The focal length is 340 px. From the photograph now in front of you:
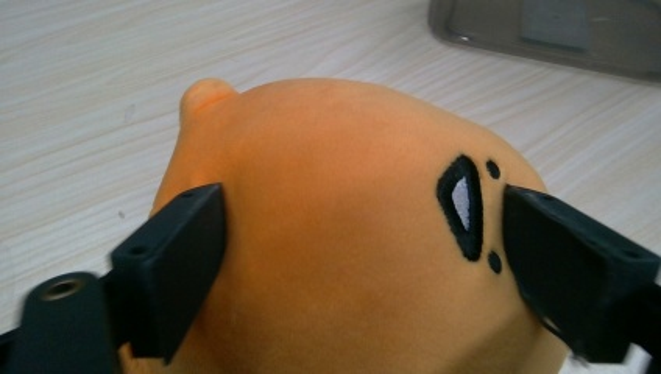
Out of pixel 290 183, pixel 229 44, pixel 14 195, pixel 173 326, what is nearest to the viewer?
pixel 173 326

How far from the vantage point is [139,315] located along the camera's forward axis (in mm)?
62

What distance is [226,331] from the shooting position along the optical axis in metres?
0.087

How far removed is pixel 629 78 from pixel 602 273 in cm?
27.1

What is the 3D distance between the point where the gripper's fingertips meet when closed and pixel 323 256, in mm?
32

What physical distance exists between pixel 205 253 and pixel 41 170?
0.656ft

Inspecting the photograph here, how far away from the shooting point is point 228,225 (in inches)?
3.71

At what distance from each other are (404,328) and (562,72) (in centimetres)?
26.2

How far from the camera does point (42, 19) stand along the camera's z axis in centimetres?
29.4

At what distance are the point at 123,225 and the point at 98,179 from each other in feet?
0.130

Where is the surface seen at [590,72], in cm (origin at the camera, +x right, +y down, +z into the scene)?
(19.5, -8.7, 25.2)

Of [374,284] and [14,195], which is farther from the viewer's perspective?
[14,195]

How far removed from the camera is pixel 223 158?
10.1 cm

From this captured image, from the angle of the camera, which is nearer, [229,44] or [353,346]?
[353,346]

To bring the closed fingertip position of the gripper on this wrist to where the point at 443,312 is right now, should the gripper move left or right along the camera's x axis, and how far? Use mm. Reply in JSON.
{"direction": "right", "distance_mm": 17}

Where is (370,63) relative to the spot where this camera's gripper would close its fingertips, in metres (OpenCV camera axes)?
(0.021, -0.103, 0.145)

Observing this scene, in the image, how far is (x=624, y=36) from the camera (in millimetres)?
267

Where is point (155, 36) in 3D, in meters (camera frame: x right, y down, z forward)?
(-0.146, -0.126, 0.280)

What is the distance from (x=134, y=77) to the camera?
0.254 meters

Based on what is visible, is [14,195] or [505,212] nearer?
[505,212]

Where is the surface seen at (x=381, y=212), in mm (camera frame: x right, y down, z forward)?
(13, 6, 85)

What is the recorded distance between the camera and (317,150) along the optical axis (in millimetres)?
91

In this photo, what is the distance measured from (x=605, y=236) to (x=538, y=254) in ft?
0.048

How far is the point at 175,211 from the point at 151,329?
0.027m

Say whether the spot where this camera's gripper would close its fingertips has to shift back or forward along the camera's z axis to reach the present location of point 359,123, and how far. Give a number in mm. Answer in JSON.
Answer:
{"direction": "back", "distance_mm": 19}

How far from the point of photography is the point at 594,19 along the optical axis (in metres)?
0.278

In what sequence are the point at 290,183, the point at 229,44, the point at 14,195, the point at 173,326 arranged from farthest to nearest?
the point at 229,44
the point at 14,195
the point at 290,183
the point at 173,326
